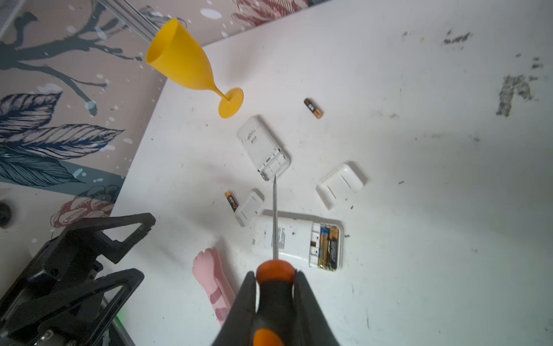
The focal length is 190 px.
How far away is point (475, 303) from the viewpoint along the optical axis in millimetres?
173

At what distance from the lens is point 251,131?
1.190 feet

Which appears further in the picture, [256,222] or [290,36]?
[290,36]

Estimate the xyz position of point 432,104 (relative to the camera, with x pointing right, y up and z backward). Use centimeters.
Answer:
(19.2, 7.5, -23.7)

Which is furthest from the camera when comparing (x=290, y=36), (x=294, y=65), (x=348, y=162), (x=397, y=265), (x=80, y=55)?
(x=80, y=55)

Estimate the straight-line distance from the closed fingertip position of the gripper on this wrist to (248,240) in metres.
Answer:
0.23

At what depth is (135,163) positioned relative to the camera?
614 mm

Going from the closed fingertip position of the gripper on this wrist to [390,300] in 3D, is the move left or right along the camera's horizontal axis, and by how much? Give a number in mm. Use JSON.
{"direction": "right", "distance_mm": 121}

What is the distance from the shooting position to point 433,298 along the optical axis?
18.7 cm

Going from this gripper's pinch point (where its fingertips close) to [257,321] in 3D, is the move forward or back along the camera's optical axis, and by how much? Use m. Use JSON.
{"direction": "back", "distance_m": 0.030}

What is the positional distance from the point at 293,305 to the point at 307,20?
18.58 inches

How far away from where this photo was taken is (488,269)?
0.17 metres

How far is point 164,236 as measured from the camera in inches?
16.86

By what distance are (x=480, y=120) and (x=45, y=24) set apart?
910 mm

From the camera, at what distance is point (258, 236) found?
0.941 feet

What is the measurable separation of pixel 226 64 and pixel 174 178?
0.30m

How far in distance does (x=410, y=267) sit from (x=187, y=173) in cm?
43.7

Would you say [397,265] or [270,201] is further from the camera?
[270,201]

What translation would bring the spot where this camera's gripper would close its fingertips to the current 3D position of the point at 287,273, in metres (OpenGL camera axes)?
(0.006, 0.008, 0.009)

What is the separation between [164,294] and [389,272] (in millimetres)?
397

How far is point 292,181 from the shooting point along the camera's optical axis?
0.30 m

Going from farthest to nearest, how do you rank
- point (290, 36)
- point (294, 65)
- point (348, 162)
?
point (290, 36), point (294, 65), point (348, 162)

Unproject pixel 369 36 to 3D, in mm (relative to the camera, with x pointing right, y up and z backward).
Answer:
(151, 201, -312)

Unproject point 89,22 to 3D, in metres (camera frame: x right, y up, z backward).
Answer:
(-0.537, 0.398, -0.558)

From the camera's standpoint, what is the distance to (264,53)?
439mm

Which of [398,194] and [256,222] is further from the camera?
[256,222]

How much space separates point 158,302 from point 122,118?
0.56 meters
